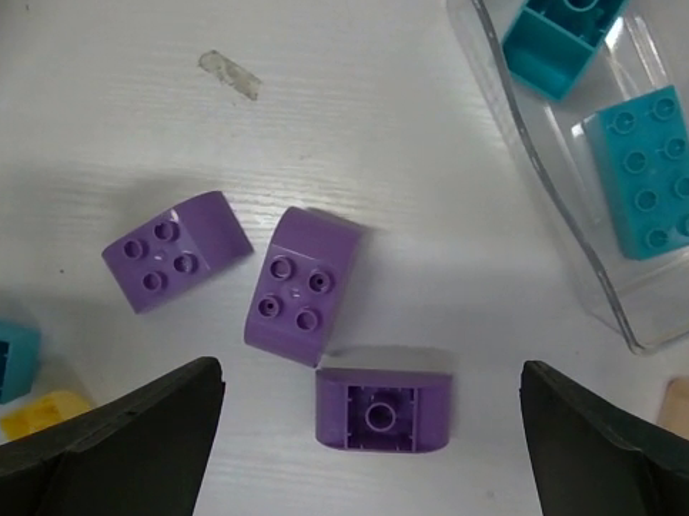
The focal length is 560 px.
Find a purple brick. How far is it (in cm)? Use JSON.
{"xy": [196, 240], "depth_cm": 24.0}
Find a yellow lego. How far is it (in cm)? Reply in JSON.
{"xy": [59, 405], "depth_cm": 25.3}
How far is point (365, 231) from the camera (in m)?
0.25
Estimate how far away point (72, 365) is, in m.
0.27
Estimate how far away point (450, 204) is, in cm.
25.0
